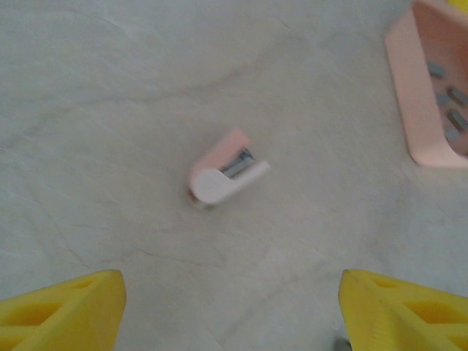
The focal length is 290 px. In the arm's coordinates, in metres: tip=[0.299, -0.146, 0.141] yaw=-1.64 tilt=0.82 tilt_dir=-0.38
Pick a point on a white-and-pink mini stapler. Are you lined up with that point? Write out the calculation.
White-and-pink mini stapler: pixel (223, 172)
Spot straight below the gripper: (178, 277)
Offset right in the picture: about 0.025 m
Offset up in the picture: about 0.073 m
Picture right, in the arm's axes = (cos(yaw), sin(yaw)) = (cos(-1.64), sin(-1.64)) = (-0.069, -0.998)
Picture up, in the arm's axes = (-sin(yaw), cos(yaw)) = (0.998, -0.069)
Move = offset right * picture right + offset up * picture up = 0.025 * (-0.069, -0.998) + 0.073 * (0.998, -0.069) = (0.071, -0.030) m
New position = tip + move = (0.299, -0.146) + (0.071, -0.030) = (0.370, -0.176) m
Length of the move = sqrt(0.071^2 + (-0.030)^2) = 0.077 m
Lined up (within 0.02 m)? 0.077 >= 0.02, so no
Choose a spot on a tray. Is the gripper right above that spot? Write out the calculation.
Tray: pixel (414, 109)
Spot straight below the gripper: (178, 277)
Offset right in the picture: about 0.225 m
Offset up in the picture: about 0.158 m
Picture right, in the arm's axes = (cos(yaw), sin(yaw)) = (cos(-1.64), sin(-1.64)) = (-0.069, -0.998)
Picture up, in the arm's axes = (-sin(yaw), cos(yaw)) = (0.998, -0.069)
Move = offset right * picture right + offset up * picture up = 0.225 * (-0.069, -0.998) + 0.158 * (0.998, -0.069) = (0.142, -0.235) m
New position = tip + move = (0.299, -0.146) + (0.142, -0.235) = (0.441, -0.381) m
Length of the move = sqrt(0.142^2 + (-0.235)^2) = 0.275 m
Lined up (within 0.02 m)? 0.275 >= 0.02, so no
